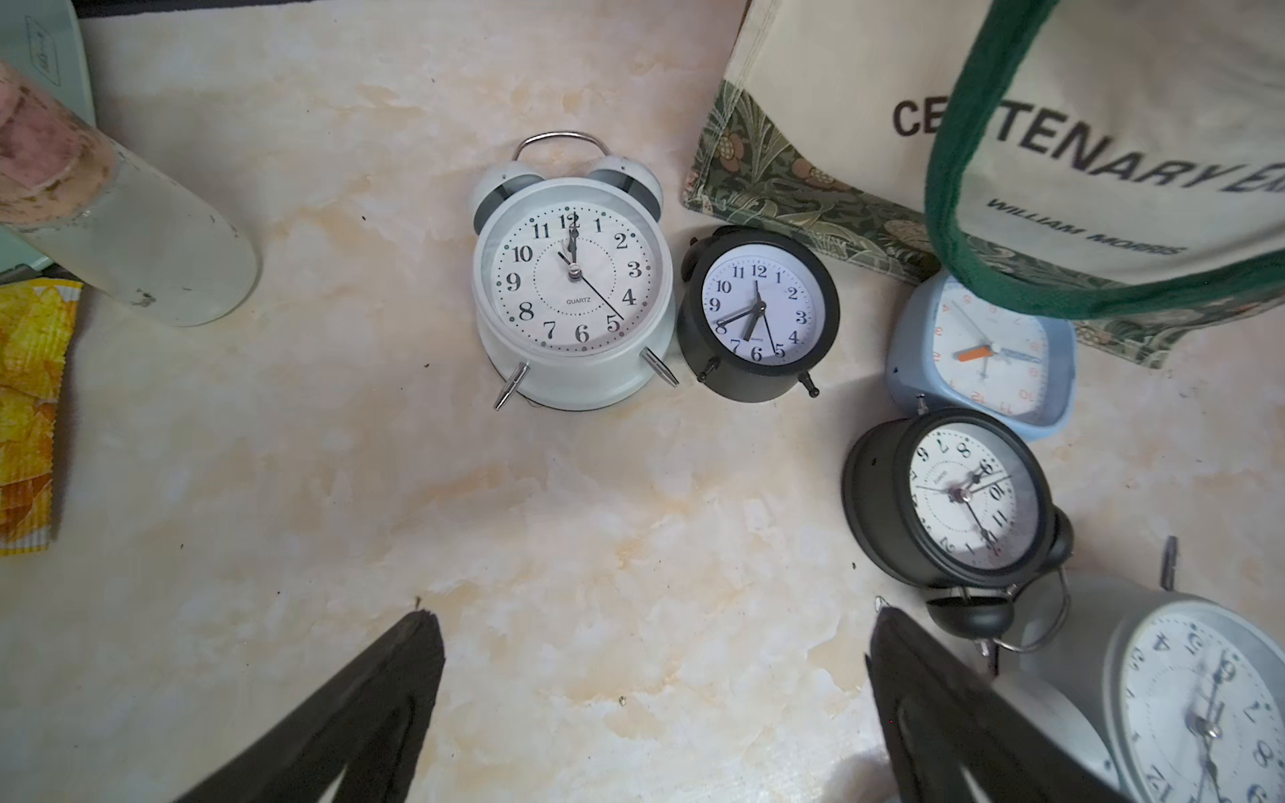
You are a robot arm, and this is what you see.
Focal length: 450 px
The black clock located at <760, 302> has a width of 9 centimetres.
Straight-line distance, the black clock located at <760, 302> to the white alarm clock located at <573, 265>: 11 centimetres.
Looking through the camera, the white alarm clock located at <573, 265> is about 23 centimetres away.
